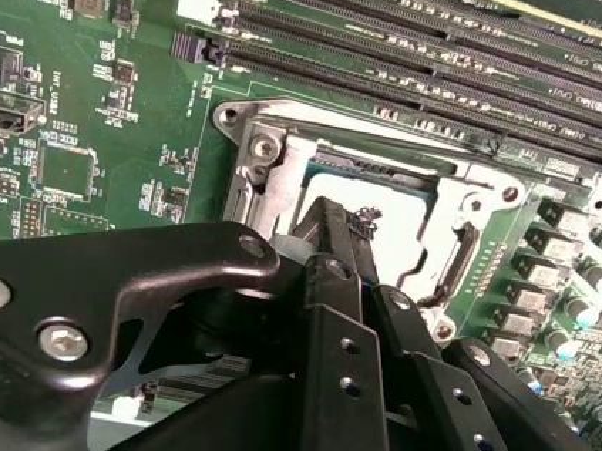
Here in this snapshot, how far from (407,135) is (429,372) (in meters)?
0.097

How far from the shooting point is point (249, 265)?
105mm

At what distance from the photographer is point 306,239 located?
0.495ft

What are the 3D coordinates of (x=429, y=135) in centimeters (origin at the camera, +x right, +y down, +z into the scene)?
(4.0, -2.7, 17.7)

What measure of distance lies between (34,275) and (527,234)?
16.4 centimetres

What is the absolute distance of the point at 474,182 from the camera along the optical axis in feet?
0.593

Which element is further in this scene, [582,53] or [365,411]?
[582,53]

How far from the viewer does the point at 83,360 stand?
0.068 meters

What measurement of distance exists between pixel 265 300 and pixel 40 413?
1.99 inches

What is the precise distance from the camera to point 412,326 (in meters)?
0.115

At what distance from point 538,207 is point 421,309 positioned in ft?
0.170

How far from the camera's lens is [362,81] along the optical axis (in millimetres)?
167

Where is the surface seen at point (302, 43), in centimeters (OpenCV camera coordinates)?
(0.0, -5.1, 16.2)

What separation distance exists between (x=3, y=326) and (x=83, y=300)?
0.039ft

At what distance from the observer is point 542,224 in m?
0.193

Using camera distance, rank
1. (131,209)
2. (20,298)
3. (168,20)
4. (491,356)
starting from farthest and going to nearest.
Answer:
1. (131,209)
2. (168,20)
3. (491,356)
4. (20,298)

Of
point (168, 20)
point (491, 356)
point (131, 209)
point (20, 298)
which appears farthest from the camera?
point (131, 209)

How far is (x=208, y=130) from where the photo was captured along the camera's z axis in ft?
0.569

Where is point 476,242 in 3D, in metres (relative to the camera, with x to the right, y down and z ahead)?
(0.058, 0.006, 0.187)

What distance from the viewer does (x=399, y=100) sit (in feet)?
0.561

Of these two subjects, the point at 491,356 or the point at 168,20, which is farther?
the point at 168,20

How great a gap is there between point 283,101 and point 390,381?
0.317 feet

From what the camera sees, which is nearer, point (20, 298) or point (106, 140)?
point (20, 298)
